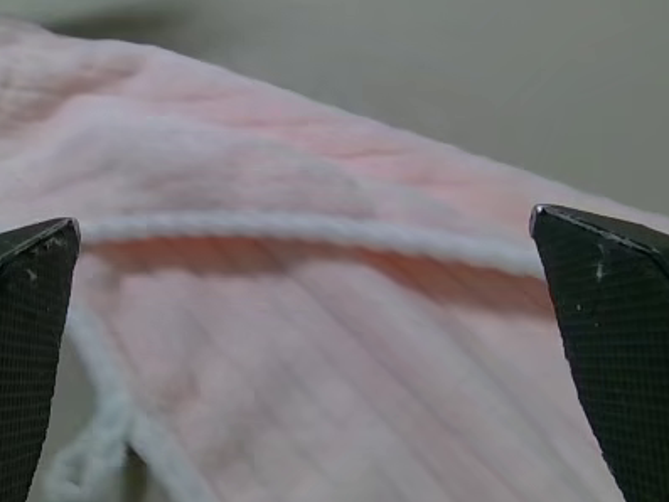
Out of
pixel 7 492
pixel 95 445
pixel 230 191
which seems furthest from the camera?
pixel 230 191

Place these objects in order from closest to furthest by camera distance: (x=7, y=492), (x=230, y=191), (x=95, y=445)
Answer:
(x=7, y=492) < (x=95, y=445) < (x=230, y=191)

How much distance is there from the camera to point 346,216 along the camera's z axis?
239mm

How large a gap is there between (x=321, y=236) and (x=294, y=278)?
1.9cm

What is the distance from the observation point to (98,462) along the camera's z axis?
17.9 centimetres

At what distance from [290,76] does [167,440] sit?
0.183 meters

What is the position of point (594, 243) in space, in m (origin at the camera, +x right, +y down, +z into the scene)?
(0.033, -0.001, 0.092)

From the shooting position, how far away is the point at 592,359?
92 mm

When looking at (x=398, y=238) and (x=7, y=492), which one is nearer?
(x=7, y=492)

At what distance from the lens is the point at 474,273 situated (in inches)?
8.70

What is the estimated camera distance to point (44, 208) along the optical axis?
248mm

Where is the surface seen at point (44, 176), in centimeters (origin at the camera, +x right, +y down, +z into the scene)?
(-12.0, -3.1, 26.2)

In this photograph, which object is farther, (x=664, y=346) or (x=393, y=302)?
(x=393, y=302)

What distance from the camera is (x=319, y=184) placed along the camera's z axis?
24.6 centimetres

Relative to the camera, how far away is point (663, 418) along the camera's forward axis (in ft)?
0.256

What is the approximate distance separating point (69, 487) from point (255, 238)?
0.097 meters

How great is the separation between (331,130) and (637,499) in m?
0.210

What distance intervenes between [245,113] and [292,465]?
15.9 centimetres

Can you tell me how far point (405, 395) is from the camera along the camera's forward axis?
193 millimetres

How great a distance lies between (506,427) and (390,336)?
0.133ft

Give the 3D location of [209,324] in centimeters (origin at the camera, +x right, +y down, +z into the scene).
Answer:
(-3.9, 2.3, 20.8)

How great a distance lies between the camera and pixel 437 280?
8.67 inches

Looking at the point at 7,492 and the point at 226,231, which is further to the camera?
the point at 226,231
